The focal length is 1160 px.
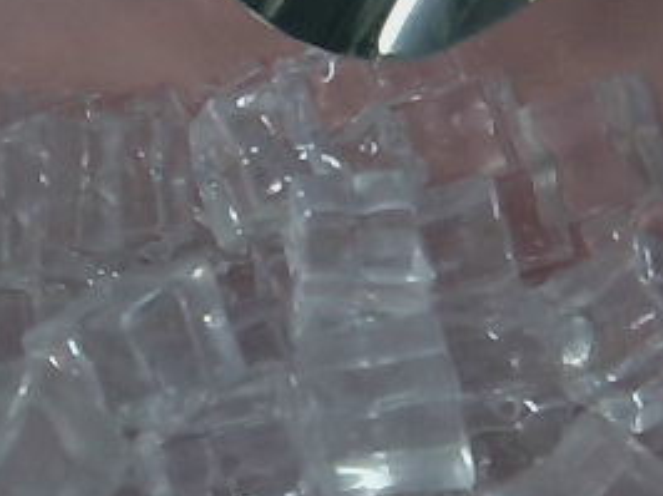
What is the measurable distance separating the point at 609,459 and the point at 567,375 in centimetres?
3.0

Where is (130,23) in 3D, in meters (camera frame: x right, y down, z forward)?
(-0.042, -0.047, 0.242)

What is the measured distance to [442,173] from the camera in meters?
0.238

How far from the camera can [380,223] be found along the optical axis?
0.715 feet

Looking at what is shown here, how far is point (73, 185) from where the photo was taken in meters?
0.213

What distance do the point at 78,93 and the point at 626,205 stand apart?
11.1 cm

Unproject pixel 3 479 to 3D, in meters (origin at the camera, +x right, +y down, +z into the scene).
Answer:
(-0.046, 0.032, 0.156)

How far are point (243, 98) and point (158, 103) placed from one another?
0.017 m

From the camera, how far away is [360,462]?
185 mm

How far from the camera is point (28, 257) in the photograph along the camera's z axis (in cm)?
20.2

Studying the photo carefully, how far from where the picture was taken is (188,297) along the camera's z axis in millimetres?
193

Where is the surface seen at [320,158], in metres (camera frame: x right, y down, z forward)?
(-0.002, -0.017, 0.230)

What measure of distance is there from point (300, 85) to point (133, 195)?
0.144 ft

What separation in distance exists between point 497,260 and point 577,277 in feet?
0.054

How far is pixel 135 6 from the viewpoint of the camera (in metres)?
0.241

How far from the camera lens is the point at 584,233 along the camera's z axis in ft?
0.751

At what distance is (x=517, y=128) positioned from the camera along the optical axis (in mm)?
238

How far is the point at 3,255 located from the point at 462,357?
8.2cm
